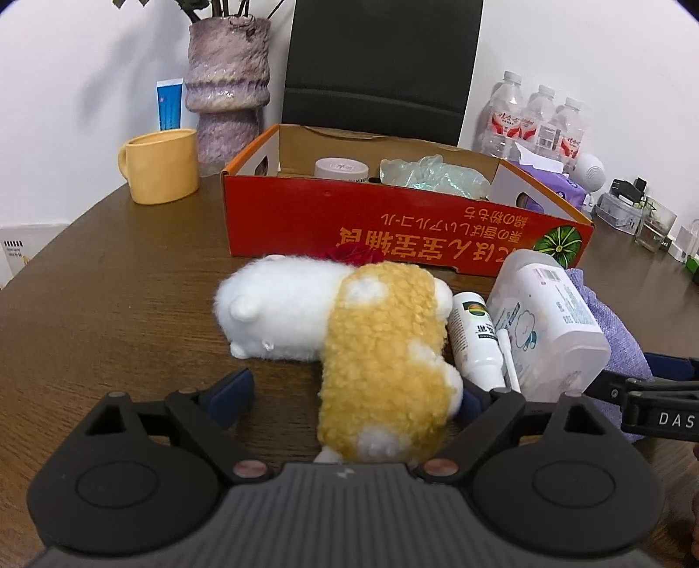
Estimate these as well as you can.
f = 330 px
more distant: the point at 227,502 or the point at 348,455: point at 348,455
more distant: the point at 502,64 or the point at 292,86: point at 502,64
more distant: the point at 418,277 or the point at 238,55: point at 238,55
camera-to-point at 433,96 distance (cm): 38.0
